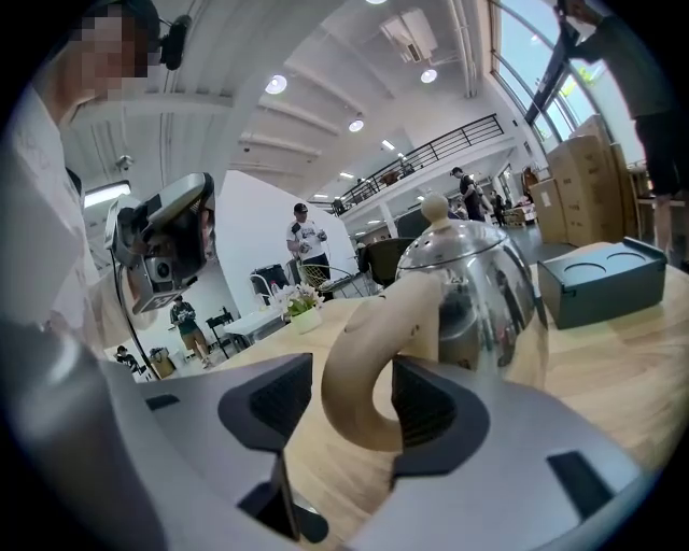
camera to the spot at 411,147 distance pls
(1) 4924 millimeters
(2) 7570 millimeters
1
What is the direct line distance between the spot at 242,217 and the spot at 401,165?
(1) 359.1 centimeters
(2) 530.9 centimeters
2
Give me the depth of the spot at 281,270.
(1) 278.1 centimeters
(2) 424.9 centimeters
1
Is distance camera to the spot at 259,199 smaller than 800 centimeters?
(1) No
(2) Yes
2
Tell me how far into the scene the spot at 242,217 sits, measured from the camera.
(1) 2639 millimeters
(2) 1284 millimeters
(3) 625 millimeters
1
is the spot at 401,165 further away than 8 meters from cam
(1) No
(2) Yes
1
